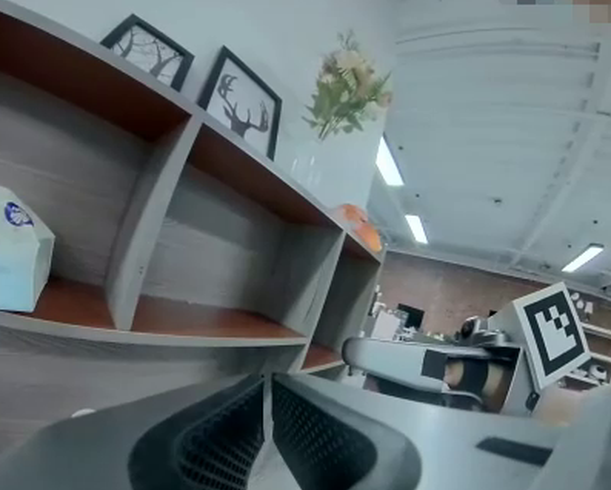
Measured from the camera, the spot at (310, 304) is 42.0 cm away.
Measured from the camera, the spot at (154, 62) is 21.3 cm away.
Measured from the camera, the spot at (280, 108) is 41.8 cm away.
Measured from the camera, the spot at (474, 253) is 425.5 cm away.
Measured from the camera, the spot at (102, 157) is 21.1 cm away.
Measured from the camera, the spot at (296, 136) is 47.7 cm away.
